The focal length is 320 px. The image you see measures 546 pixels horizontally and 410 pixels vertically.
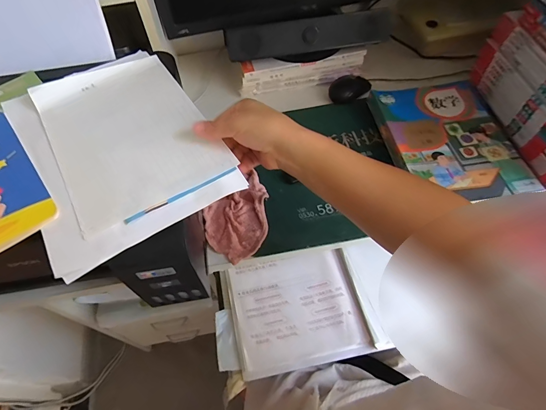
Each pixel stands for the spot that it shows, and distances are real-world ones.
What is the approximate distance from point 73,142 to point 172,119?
12.2cm

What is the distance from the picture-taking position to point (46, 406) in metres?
0.993

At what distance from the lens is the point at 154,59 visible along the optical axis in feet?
1.531

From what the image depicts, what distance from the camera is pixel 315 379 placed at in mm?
591

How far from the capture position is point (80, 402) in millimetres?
1008

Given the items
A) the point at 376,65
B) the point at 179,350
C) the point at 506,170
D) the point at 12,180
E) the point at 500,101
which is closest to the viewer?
the point at 12,180

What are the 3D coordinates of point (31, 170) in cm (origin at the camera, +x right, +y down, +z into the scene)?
(-27.7, -3.9, 34.9)

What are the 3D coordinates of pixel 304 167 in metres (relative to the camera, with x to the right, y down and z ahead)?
(0.033, -0.041, 0.348)

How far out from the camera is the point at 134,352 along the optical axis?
1078mm

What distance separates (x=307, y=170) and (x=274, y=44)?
0.430 meters

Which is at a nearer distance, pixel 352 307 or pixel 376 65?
pixel 352 307

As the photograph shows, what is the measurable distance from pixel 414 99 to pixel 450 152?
12.8cm

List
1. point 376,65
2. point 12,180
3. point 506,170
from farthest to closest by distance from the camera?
point 376,65 > point 506,170 > point 12,180

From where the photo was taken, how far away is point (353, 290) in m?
0.589

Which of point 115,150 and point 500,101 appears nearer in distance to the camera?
point 115,150

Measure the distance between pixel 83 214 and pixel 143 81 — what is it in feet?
0.726

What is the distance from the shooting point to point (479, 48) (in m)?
0.674

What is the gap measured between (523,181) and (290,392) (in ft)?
1.674

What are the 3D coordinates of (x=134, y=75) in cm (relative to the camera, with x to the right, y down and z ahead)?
(-20.1, -18.6, 44.8)

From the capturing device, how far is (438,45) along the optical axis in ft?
2.359

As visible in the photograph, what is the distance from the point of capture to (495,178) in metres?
0.530

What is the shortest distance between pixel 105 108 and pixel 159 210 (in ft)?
0.629

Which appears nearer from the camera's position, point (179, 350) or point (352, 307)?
point (352, 307)
